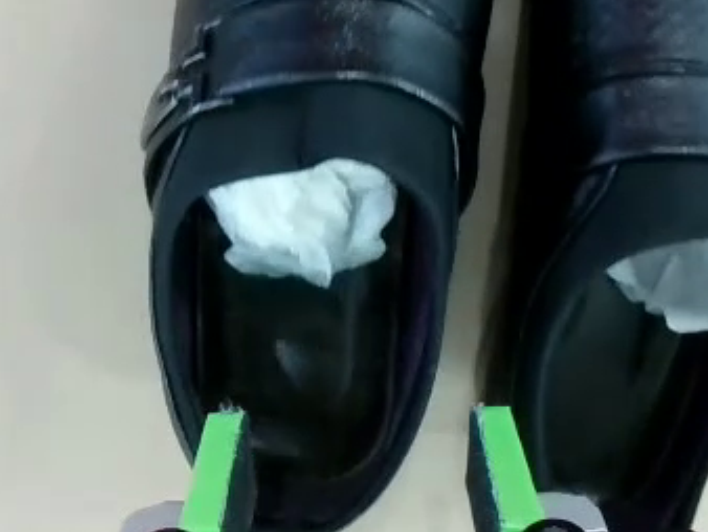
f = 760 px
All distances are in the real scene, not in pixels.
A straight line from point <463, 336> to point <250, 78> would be fourteen centimetres long.
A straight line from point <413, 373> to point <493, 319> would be nine centimetres long.
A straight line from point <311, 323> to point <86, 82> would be eleven centimetres long.
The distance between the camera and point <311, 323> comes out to twenty-two centimetres.
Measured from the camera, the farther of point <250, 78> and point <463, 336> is point <463, 336>.
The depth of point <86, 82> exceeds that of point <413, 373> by six centimetres.
